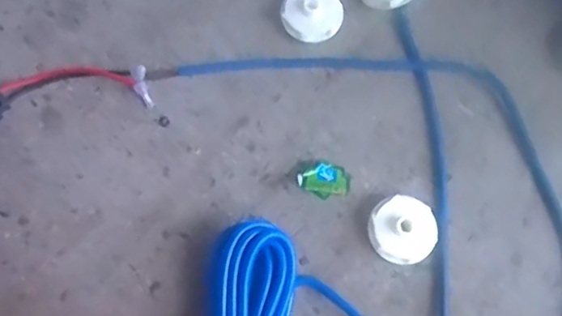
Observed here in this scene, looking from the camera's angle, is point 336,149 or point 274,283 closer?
point 274,283

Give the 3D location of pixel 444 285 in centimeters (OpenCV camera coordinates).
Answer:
(13.3, 10.4, 48.1)

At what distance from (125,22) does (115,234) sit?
0.200 meters

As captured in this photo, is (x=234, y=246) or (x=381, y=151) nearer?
(x=234, y=246)

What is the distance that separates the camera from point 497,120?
0.525m

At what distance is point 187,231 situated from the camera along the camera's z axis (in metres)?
0.495

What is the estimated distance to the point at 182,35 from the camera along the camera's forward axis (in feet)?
1.799

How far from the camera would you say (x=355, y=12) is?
1.813 ft

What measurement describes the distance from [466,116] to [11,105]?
401 millimetres

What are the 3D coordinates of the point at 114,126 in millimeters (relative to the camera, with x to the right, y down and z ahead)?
(-146, -27, 518)

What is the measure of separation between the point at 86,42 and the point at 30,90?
0.066 metres

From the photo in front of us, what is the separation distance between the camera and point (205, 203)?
1.641ft

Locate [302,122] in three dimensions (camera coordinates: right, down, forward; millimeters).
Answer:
(19, -31, 522)

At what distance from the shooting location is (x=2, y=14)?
55.1cm

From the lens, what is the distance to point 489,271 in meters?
0.485

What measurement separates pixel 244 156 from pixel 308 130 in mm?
61

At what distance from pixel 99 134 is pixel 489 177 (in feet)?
1.120

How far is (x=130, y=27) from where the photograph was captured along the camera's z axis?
21.66 inches

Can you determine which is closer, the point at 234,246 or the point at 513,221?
the point at 234,246

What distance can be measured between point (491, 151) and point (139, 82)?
0.313 m

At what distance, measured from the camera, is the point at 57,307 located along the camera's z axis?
0.478 meters
